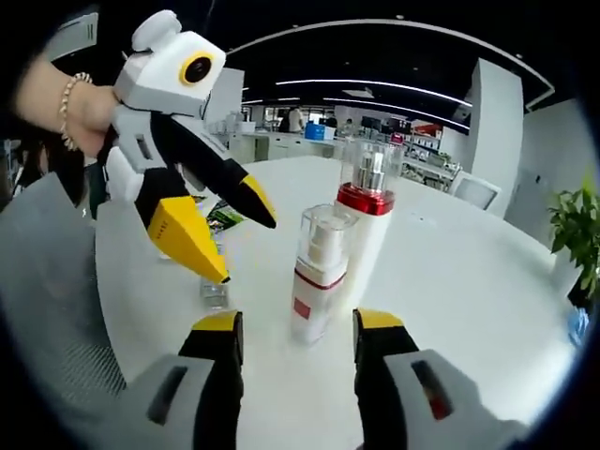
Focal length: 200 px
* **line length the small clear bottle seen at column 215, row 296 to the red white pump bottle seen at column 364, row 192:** 6.1 inches
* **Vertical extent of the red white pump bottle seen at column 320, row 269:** 4.6 inches
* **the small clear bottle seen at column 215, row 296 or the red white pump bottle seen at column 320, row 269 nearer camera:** The red white pump bottle
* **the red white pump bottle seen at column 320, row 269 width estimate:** 1.3 inches
